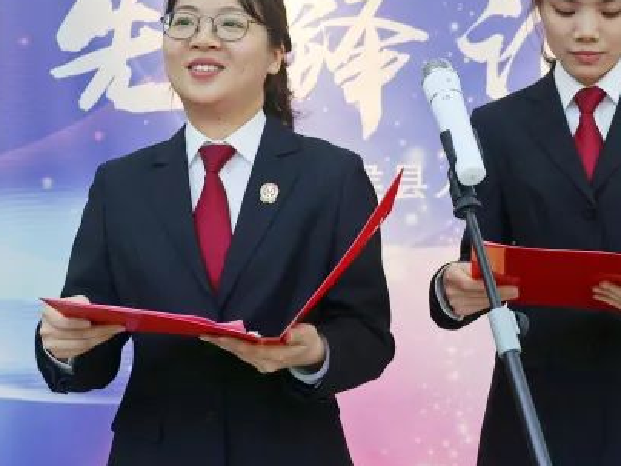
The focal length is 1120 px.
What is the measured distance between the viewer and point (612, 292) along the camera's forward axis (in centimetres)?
127

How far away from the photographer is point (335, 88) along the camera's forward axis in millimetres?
3054

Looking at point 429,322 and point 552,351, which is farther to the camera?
point 429,322

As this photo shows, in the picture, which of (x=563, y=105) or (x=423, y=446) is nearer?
(x=563, y=105)

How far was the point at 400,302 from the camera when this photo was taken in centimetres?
307

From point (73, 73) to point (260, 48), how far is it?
1.81 m

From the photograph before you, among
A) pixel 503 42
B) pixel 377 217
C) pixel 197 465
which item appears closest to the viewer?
pixel 377 217

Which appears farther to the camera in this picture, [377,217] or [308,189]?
[308,189]

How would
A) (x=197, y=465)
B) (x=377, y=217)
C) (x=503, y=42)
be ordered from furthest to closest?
(x=503, y=42)
(x=197, y=465)
(x=377, y=217)

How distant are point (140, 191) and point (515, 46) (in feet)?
5.97

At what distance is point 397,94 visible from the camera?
120 inches

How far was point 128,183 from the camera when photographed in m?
1.42

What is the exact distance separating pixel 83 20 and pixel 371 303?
1956 mm

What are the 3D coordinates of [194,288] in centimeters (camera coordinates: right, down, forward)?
(-13, 6, 134)

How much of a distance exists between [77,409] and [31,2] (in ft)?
3.65

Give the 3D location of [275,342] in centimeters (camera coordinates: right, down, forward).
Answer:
(-3, 11, 119)

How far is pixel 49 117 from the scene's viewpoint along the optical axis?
3.13m

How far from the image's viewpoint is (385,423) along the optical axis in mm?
3088

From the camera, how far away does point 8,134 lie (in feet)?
10.3

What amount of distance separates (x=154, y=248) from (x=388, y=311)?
303 millimetres

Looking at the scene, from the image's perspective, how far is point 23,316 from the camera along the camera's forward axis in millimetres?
3153

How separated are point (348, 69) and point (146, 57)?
0.55 metres

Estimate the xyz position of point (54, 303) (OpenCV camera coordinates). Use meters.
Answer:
(-0.27, 0.07, 1.24)
